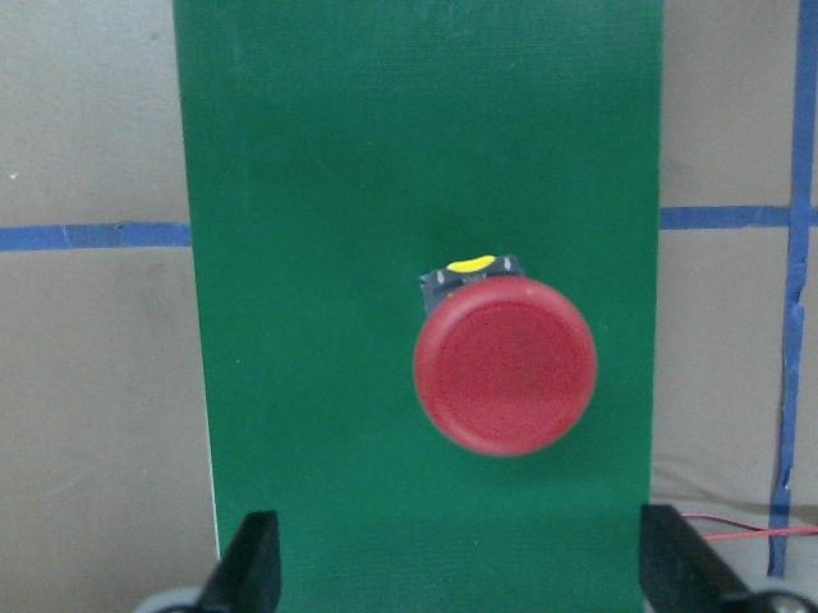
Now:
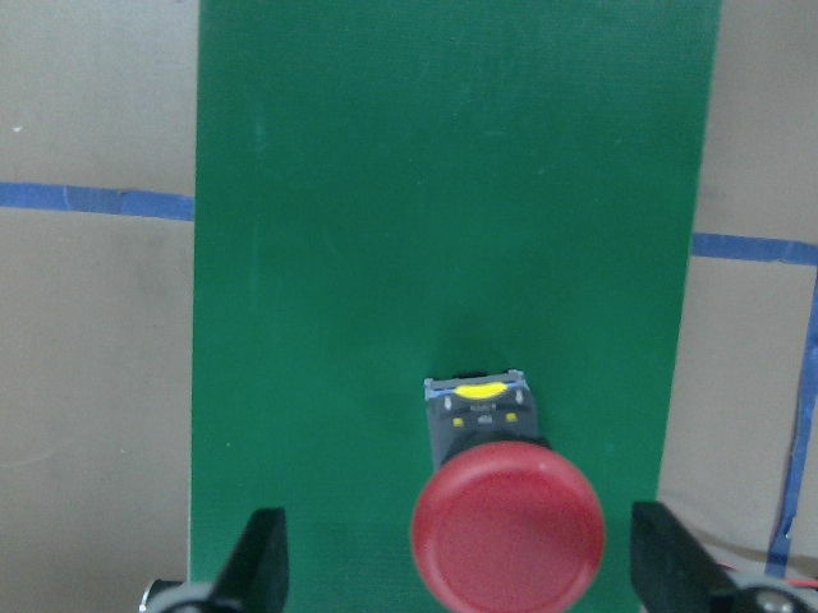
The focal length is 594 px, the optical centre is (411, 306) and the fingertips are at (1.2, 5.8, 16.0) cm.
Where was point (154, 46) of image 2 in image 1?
[135, 84]
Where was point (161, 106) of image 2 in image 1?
[148, 141]
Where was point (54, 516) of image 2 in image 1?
[86, 541]
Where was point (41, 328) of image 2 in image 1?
[54, 363]
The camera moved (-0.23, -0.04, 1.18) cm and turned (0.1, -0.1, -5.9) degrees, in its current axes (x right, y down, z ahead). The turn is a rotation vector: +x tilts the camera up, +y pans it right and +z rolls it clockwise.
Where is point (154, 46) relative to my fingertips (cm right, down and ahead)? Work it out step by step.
Match in image 1: (135, 84)
Lens distortion: small
Without the rotation = (135, 84) rotated by (-0.1, 0.1, 5.9) degrees = (161, 58)
Shift in y = 58 - 46 = 12 px
Pixels from centre = 58 - 306 = -248 px
Depth = (focal length * move down - pixels from centre * move ahead) / shift = (594 * (-0.04) - (-248) * 1.18) / 12 = (-23.76 - (-292.64)) / 12 = 268.88 / 12 = 22.4 cm
Right of the camera = (x - centre x) * depth / focal length = (154 - 411) * 22.4 / 594 = -9.7 cm
Down from the camera = (y - centre y) * depth / focal length = (46 - 306) * 22.4 / 594 = -9.8 cm
From the fingertips = (right, down, depth) - fingertips = (-9.7, -9.8, 22.4) - (1.2, 5.8, 16.0) = (-10.9, -15.6, 6.4) cm
Would the fingertips close on that exact spot? no
